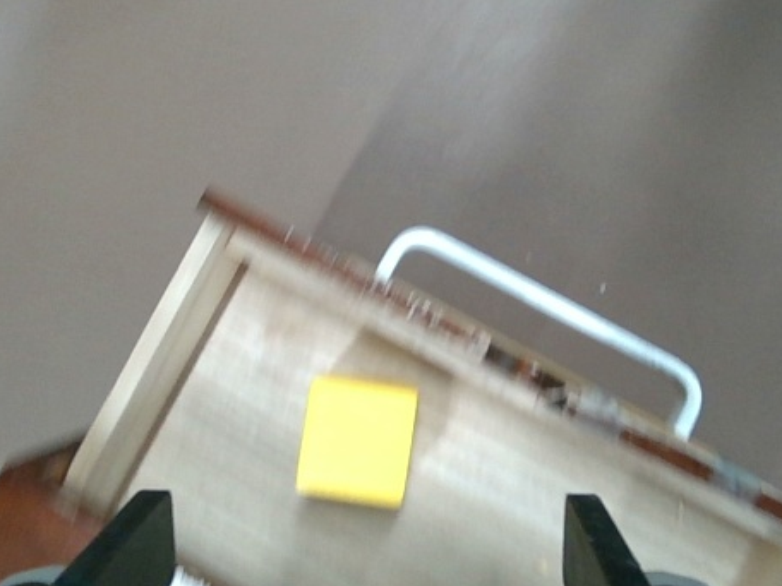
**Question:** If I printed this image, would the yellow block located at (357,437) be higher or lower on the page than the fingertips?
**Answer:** higher

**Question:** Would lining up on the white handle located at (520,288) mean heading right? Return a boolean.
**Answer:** true

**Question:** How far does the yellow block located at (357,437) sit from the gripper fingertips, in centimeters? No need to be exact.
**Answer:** 14

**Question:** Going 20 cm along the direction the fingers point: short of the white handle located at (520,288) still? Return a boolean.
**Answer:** true

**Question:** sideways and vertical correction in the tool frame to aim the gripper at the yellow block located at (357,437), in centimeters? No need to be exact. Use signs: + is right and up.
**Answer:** -1, -2

